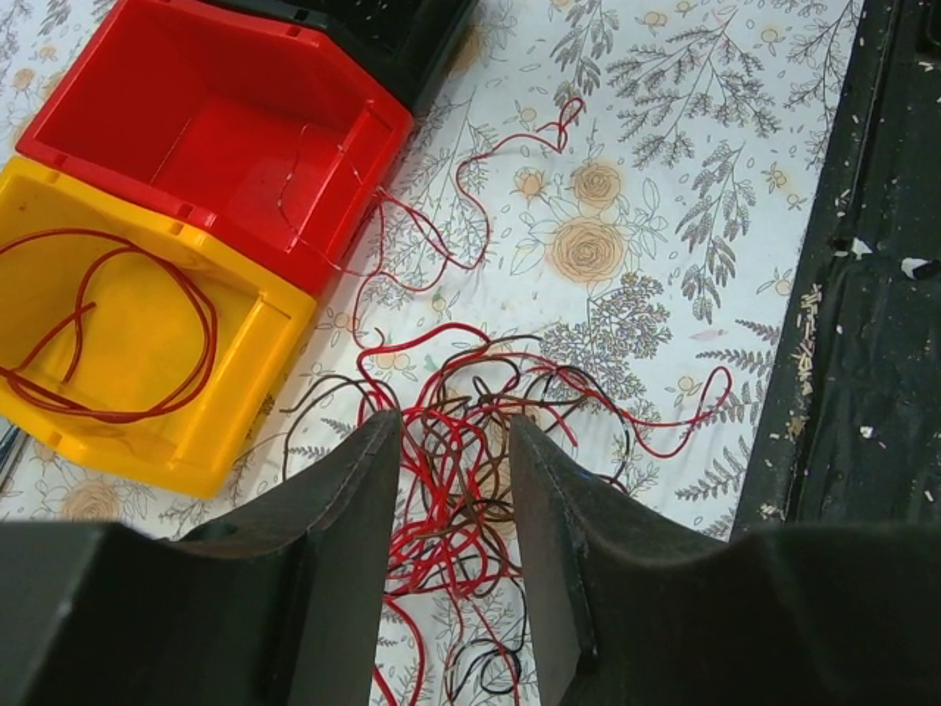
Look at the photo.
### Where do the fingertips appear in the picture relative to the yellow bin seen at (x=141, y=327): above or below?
below

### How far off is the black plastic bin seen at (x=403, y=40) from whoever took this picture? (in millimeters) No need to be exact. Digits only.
327

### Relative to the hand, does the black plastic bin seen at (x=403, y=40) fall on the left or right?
left

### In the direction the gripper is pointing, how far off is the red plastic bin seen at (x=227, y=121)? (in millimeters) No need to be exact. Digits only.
291

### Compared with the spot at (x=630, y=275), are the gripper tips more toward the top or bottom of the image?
bottom

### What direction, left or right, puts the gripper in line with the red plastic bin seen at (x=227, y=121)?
left

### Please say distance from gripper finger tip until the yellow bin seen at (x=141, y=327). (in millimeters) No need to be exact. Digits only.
290

